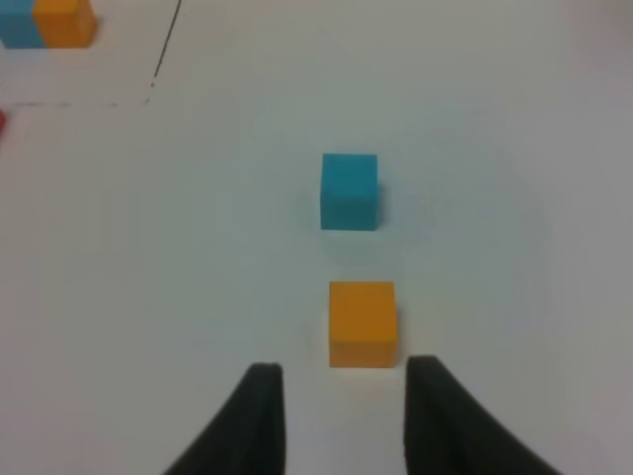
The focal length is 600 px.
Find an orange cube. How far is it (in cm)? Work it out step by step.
Position in the image: (362, 323)
Opposite edges: (363, 282), (363, 367)
Span in pixels = 367 − 282 = 85 px
Real span ≈ 5.2 cm
Distance = focal length × real span ÷ span in pixels = 600 × 5.2 ÷ 85 = 36.7 cm
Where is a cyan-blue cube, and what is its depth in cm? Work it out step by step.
Position in the image: (347, 191)
Opposite edges: (350, 153), (350, 230)
Span in pixels = 230 − 153 = 77 px
Real span ≈ 5.5 cm
Distance = focal length × real span ÷ span in pixels = 600 × 5.5 ÷ 77 = 42.9 cm
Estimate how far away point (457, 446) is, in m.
0.085
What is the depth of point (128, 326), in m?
0.389
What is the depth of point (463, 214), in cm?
45.3
